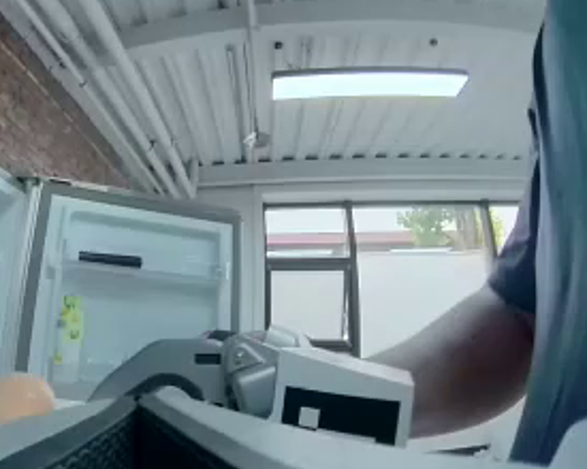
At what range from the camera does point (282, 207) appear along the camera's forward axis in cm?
369.6

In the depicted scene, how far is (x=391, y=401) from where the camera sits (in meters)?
0.147

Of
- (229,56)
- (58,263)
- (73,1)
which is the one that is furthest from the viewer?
(229,56)

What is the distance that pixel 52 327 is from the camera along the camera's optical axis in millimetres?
448

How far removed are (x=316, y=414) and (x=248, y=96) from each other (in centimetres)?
257.8

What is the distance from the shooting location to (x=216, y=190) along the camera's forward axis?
3406 mm

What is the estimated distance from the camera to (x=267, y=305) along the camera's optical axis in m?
3.351

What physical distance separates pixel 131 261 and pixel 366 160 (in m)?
3.288

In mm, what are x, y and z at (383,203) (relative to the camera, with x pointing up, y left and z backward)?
(339, -1000, -3848)

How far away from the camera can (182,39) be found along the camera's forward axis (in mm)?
1581

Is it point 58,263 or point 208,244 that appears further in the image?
point 208,244

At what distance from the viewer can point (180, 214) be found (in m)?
0.699

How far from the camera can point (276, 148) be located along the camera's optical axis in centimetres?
319.7

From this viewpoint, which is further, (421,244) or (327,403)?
(421,244)

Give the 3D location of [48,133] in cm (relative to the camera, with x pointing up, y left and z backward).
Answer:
(59.9, 128.7, -136.7)

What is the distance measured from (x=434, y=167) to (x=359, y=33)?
217.9cm

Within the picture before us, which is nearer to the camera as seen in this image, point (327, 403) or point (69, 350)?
point (327, 403)

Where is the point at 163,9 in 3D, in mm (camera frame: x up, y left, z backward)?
(1317, 625, -1543)

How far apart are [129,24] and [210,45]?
0.520 meters

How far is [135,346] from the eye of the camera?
54.7 cm

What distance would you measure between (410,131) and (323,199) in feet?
3.634

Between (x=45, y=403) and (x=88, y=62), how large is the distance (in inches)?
70.37

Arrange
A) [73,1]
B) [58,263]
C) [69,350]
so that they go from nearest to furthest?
[69,350] < [58,263] < [73,1]
